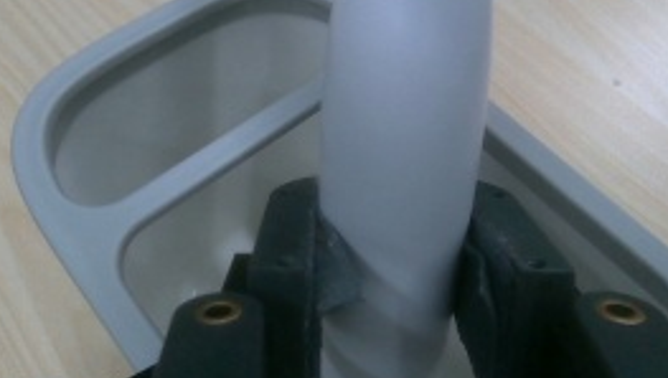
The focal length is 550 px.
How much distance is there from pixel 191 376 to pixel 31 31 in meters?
0.257

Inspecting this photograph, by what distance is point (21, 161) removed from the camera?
0.313ft

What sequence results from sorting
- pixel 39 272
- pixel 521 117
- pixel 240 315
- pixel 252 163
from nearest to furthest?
pixel 240 315, pixel 252 163, pixel 39 272, pixel 521 117

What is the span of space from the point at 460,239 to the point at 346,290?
0.021m

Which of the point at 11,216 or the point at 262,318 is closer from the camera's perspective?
the point at 262,318

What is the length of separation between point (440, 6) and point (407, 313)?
0.048 meters

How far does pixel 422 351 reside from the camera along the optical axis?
95mm

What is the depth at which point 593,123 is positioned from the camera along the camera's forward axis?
0.797 feet

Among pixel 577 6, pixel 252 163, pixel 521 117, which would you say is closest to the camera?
pixel 252 163

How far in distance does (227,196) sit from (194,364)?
51 mm

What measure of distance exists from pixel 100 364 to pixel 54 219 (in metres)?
0.119

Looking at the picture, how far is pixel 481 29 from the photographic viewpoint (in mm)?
77

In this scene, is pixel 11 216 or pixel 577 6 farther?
pixel 577 6

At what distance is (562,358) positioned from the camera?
0.240 feet

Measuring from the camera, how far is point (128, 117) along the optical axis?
11.7 cm

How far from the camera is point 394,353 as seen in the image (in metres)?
0.093

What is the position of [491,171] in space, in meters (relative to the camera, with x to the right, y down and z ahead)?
(0.027, -0.003, 0.094)

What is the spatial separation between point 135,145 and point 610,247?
9.8 cm

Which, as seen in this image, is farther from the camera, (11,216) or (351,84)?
(11,216)

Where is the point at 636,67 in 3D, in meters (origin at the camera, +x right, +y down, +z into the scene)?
(0.142, -0.057, 0.258)

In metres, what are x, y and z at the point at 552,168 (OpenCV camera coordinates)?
(0.040, -0.004, 0.101)

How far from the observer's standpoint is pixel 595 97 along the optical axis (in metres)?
0.249

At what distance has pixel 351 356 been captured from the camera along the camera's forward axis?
9.5 centimetres
